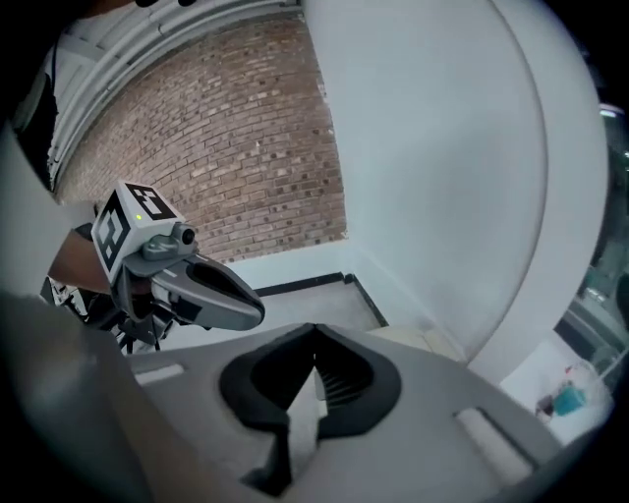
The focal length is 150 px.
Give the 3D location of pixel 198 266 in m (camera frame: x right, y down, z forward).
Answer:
(-0.133, 0.020, 0.139)

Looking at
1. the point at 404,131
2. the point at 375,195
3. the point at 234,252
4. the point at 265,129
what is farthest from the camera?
the point at 234,252

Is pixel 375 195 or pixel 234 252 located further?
pixel 234 252

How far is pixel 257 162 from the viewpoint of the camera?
0.89 m

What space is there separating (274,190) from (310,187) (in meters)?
0.25

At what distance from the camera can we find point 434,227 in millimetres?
345

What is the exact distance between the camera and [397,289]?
0.59 metres

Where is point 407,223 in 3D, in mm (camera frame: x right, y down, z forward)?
(317, -91, 466)

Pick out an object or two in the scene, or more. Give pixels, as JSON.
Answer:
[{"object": "bin", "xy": [424, 341]}]

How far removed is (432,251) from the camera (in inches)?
14.57

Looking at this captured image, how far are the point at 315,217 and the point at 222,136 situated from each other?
0.91 meters

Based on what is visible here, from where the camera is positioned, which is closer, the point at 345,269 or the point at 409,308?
the point at 409,308

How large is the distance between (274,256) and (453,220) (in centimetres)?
109.8

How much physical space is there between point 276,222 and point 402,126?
3.069 ft

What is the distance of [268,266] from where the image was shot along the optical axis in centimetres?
115.7

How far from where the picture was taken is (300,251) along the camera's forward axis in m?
1.16

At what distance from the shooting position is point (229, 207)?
0.97 meters

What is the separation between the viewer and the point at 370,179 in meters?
0.64
